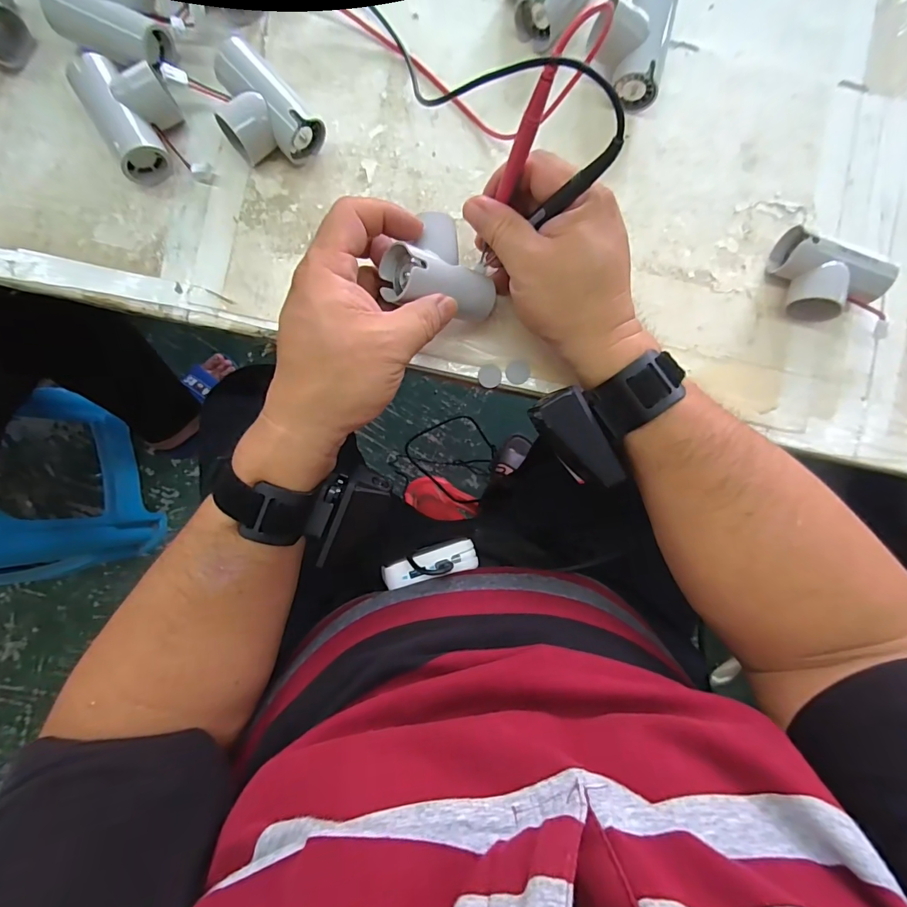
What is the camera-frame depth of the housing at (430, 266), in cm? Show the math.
Opposite edges: (380, 291), (496, 292)
True size parallel to the image plane ≈ 7.6 cm
Size in pixels = √((496 − 380)² + (292 − 291)²) = 116 px
Focal length ≈ 450 px
Distance = focal length × true size / size in pixels = 450 × 7.6 / 116 = 29.5 cm
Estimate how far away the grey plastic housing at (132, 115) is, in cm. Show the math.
Opposite edges: (83, 52), (161, 180)
True size parallel to the image plane ≈ 10.4 cm
Size in pixels = √((161 − 83)² + (180 − 52)²) = 150 px
Distance = focal length × true size / size in pixels = 450 × 10.4 / 150 = 31.2 cm
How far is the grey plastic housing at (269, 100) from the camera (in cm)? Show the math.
Opposite edges: (217, 50), (316, 153)
True size parallel to the image plane ≈ 10.0 cm
Size in pixels = √((316 − 217)² + (153 − 50)²) = 143 px
Distance = focal length × true size / size in pixels = 450 × 10.0 / 143 = 31.5 cm
